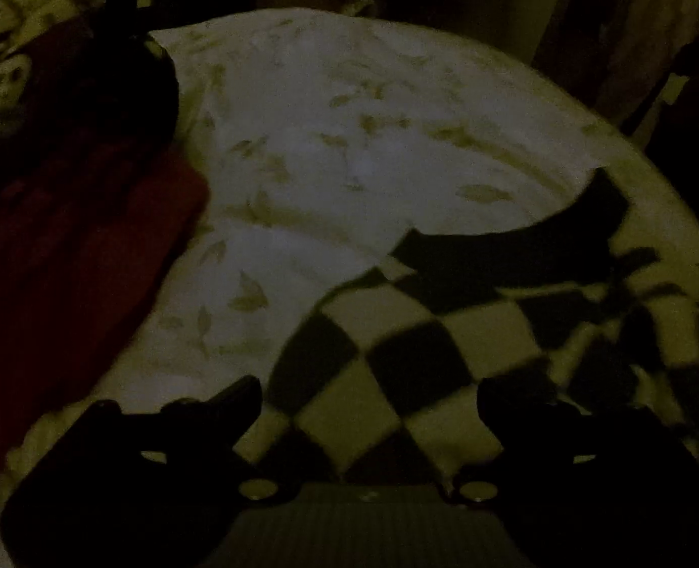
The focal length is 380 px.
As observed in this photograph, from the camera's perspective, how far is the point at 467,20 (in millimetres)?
1331

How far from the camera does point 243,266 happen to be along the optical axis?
10.63 inches

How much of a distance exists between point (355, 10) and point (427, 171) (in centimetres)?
121.0

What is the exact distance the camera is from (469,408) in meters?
0.197

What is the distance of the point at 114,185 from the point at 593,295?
1.167 ft

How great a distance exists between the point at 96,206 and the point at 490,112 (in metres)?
0.425

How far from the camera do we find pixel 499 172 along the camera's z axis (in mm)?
325

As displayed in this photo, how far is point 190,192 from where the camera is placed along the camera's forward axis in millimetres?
287

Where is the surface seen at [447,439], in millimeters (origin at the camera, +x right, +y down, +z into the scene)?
(53, 84, 189)

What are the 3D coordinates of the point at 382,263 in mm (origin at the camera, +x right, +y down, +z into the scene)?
(24, -15, 274)

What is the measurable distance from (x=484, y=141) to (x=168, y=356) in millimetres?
346

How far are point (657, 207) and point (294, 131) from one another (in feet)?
1.413

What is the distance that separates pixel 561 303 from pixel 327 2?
137.4 cm

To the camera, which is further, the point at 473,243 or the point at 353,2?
the point at 353,2

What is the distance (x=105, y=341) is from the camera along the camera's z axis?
0.652 ft

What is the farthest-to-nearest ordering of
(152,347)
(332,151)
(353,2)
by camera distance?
(353,2)
(332,151)
(152,347)

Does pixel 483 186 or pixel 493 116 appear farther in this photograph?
pixel 493 116

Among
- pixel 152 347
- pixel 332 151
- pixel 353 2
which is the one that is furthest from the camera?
pixel 353 2

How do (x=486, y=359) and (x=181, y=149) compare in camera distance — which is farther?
(x=181, y=149)

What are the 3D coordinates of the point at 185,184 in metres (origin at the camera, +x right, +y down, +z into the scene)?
(-0.136, -0.083, 0.286)

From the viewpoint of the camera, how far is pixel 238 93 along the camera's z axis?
1.398 feet

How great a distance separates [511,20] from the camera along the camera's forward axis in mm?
1381

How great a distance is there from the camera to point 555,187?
320 mm
